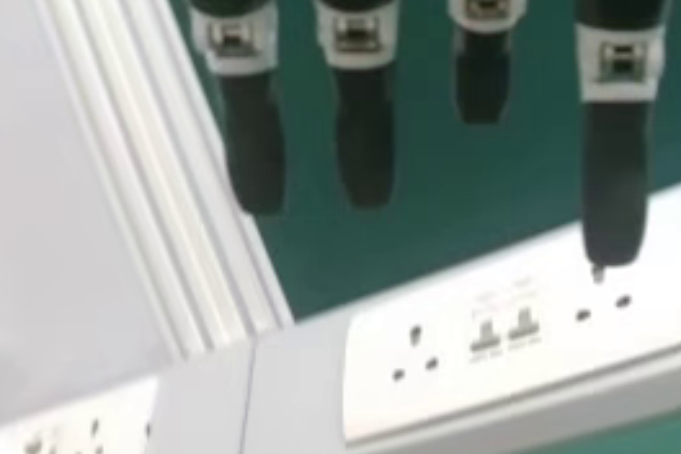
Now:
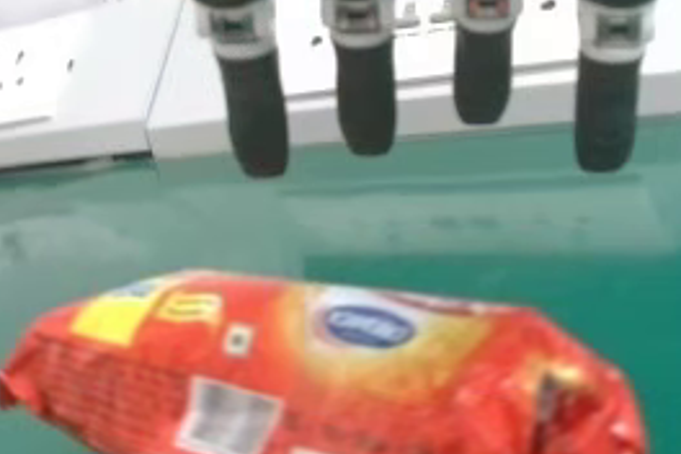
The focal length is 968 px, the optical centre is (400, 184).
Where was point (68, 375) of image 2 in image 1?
out of view
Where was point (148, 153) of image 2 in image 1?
out of view
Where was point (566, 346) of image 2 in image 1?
out of view
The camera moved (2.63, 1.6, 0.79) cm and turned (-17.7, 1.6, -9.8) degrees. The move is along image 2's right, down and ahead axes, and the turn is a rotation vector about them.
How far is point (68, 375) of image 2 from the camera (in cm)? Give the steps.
In image 1: out of view, so can't triangulate
Depth ≈ 20.2 cm
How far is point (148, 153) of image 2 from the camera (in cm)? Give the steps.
In image 1: out of view, so can't triangulate
Depth ≈ 59.7 cm
